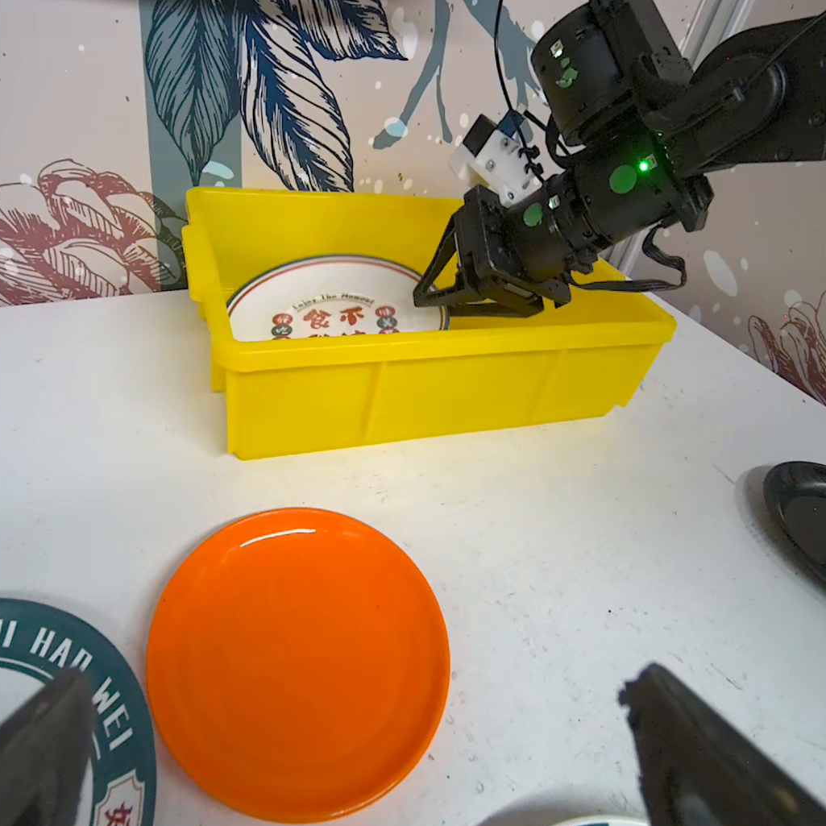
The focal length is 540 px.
The left-right offset of the orange plate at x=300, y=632 with respect to the end effector is 3.1 cm to the left.
The separation between the fingertips and the yellow bin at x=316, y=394 measures 27.3 cm.
The remaining forward travel before the fingers are even with the orange plate is 14.1 cm.
